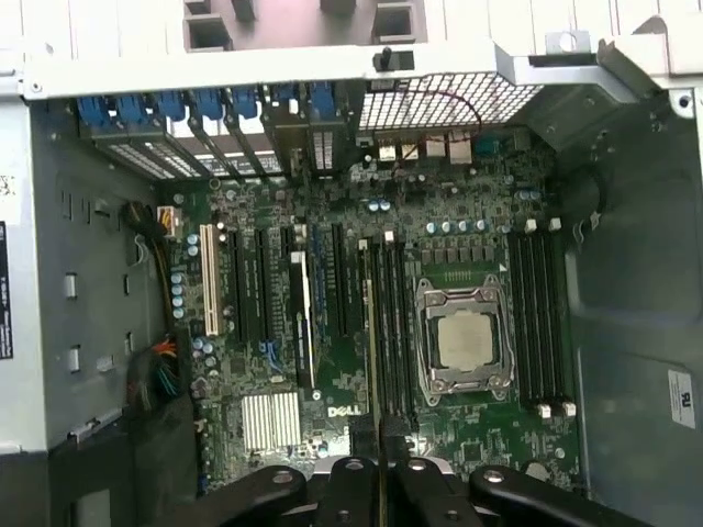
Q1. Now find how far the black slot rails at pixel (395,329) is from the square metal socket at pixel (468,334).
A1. It comes to 5.8 cm.

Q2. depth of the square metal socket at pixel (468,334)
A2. Estimated at 34.8 cm.

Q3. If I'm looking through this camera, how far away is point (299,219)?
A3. I'd say 29.1 cm.

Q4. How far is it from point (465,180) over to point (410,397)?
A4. I'd say 18.3 cm.

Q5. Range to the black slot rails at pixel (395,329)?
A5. The black slot rails at pixel (395,329) sits about 35.2 cm away.

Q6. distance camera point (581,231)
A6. It's about 33.9 cm away.

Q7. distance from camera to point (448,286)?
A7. The depth is 35.5 cm.

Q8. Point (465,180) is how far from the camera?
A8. Its depth is about 36.0 cm.

